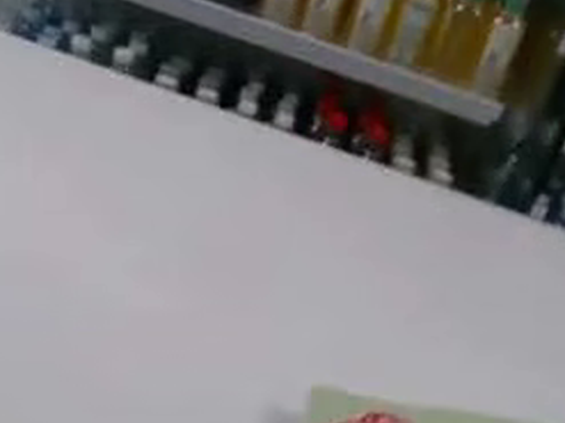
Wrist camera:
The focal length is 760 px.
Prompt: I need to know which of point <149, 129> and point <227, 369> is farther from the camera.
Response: point <149, 129>

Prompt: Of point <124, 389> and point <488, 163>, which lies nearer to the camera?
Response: point <124, 389>

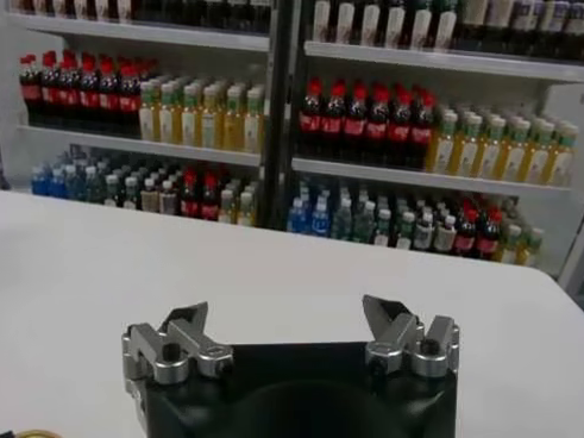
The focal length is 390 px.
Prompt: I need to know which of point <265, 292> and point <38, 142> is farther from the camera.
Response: point <38, 142>

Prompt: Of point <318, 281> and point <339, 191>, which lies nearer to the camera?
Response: point <318, 281>

